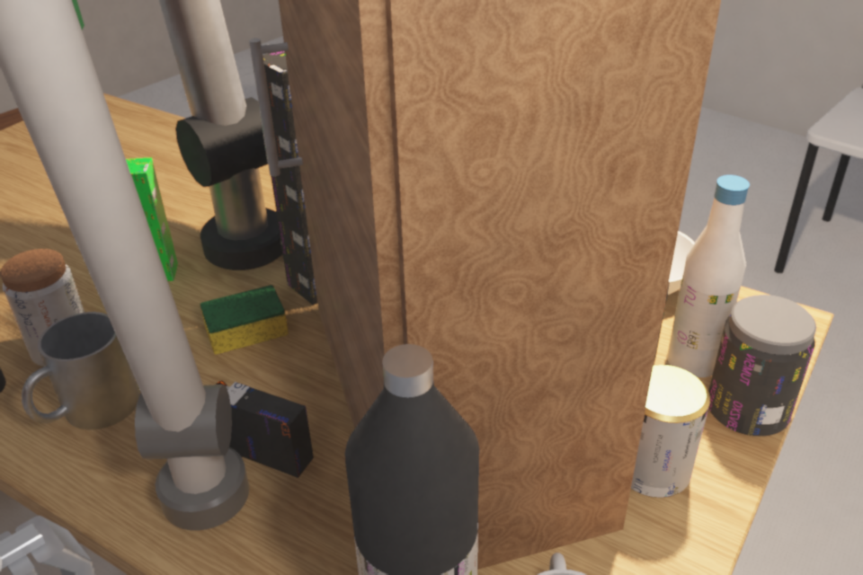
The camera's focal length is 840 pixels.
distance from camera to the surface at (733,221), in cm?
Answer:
82.8
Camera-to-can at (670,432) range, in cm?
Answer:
74.2
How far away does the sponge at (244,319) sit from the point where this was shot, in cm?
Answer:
97.1
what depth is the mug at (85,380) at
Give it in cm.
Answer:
84.8
